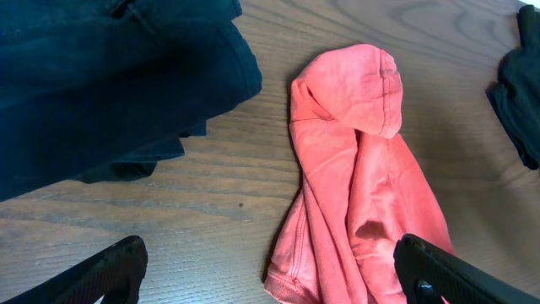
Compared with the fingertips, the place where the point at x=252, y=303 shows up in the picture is lower.
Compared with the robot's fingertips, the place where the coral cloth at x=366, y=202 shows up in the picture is higher.
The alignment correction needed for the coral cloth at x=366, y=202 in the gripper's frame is 9.4 cm to the right and 9.1 cm down.
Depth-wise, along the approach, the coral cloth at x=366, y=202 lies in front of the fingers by 15.1 cm.
